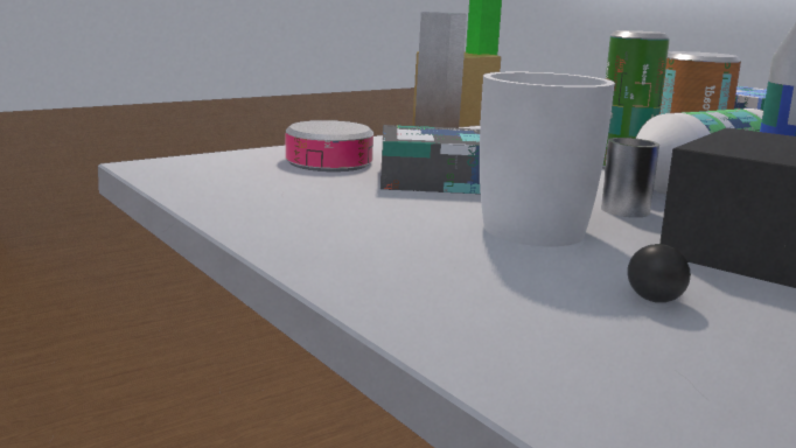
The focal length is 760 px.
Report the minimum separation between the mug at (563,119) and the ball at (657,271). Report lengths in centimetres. 7.4
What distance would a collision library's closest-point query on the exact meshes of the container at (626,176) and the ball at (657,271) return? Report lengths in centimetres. 15.5
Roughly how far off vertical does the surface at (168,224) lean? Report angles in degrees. 0
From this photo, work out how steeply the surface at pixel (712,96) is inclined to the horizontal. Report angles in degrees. 90
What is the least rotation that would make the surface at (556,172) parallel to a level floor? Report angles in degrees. 86
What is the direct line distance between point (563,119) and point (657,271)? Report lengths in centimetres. 11.9
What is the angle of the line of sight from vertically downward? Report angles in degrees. 73
